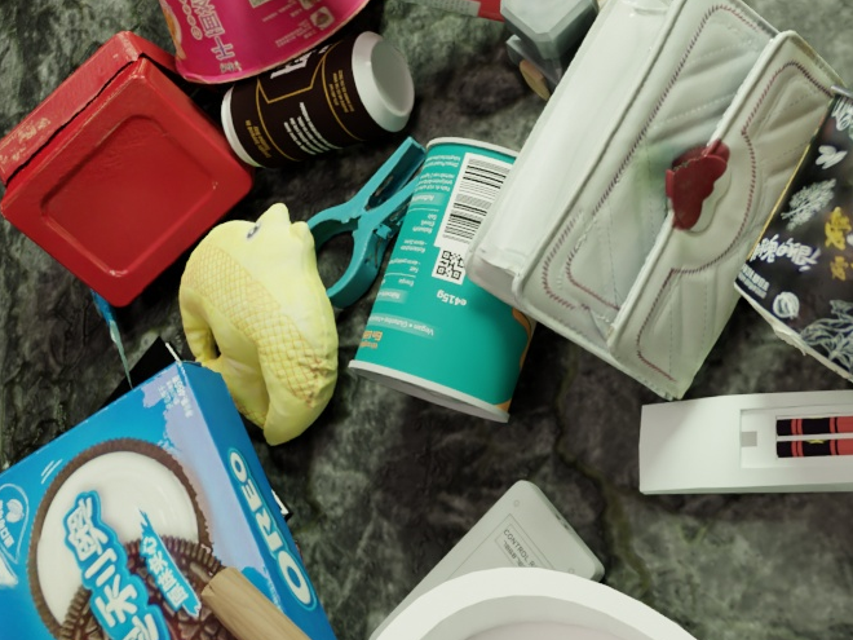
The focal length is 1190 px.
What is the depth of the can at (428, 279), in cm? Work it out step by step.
Opposite edges: (513, 152), (426, 401)
True span ~ 15.9 cm
Span in the image = sqrt((513 - 426)**2 + (401 - 152)**2) = 264 px
Depth = focal length * true span / span in the image = 1190 * 15.9 / 264 = 71.7 cm
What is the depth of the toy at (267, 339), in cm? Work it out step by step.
Opposite edges: (229, 220), (292, 439)
True span ~ 15.5 cm
Span in the image = sqrt((292 - 229)**2 + (439 - 220)**2) = 228 px
Depth = focal length * true span / span in the image = 1190 * 15.5 / 228 = 80.9 cm
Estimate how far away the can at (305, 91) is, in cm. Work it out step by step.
Opposite edges: (224, 132), (412, 74)
True span ~ 14.1 cm
Span in the image = sqrt((412 - 224)**2 + (132 - 74)**2) = 197 px
Depth = focal length * true span / span in the image = 1190 * 14.1 / 197 = 85.2 cm
